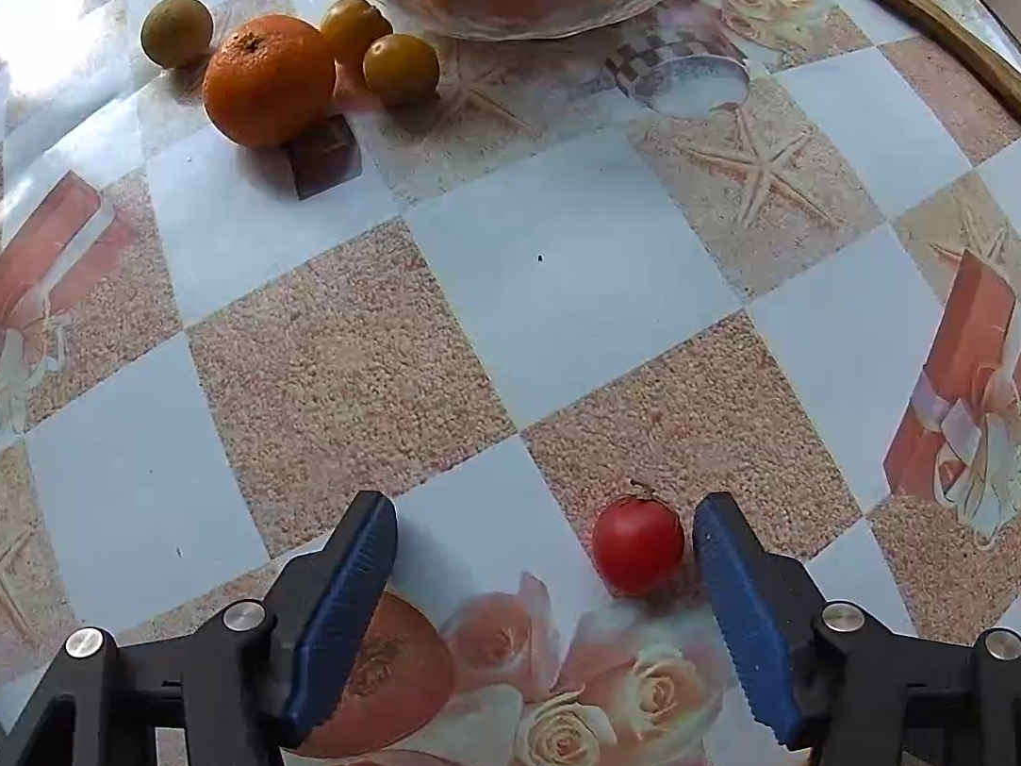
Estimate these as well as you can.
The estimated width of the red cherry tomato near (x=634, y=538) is 0.8 in.
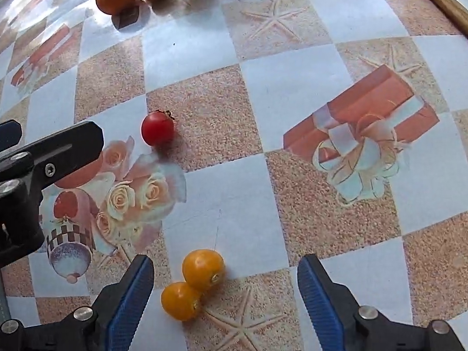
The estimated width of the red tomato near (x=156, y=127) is 0.8 in.
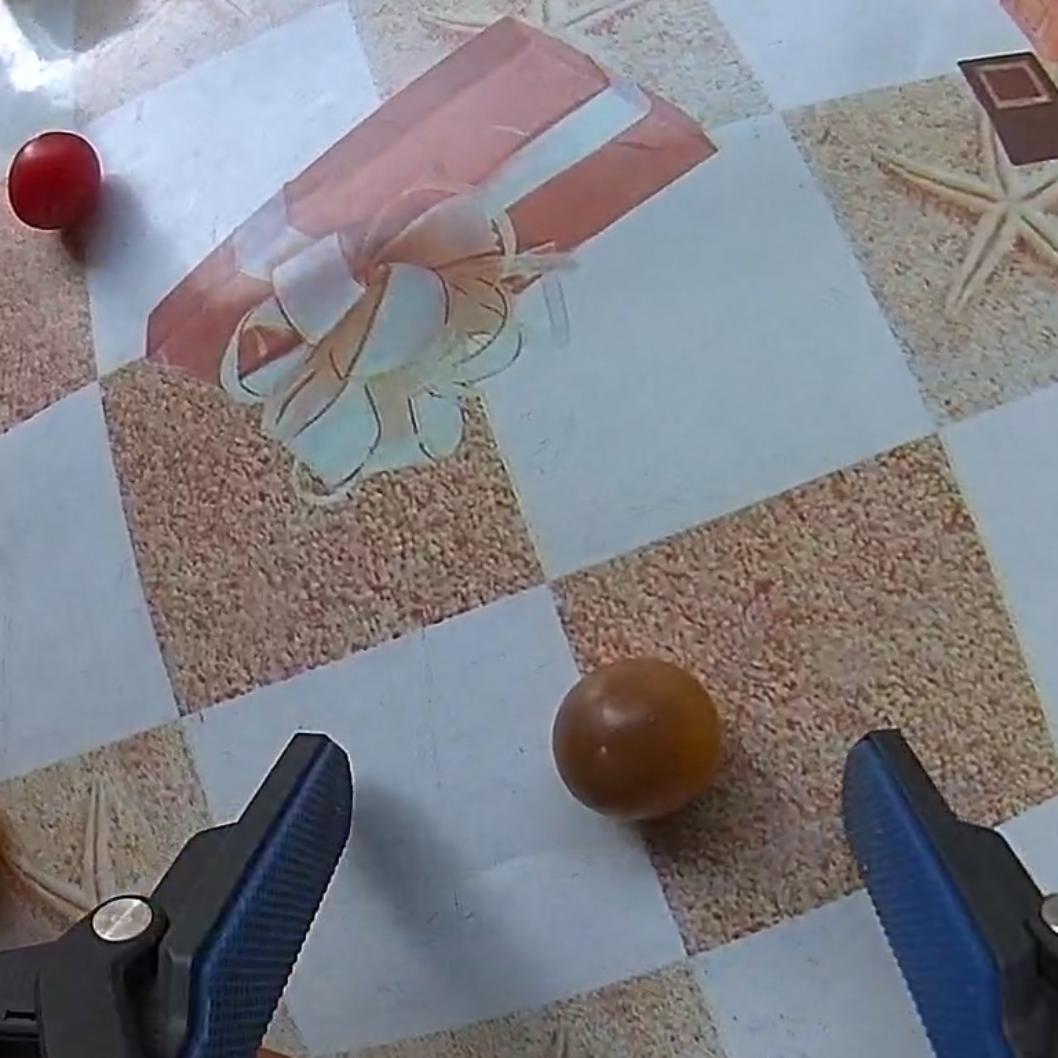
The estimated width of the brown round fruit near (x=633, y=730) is 0.9 in.
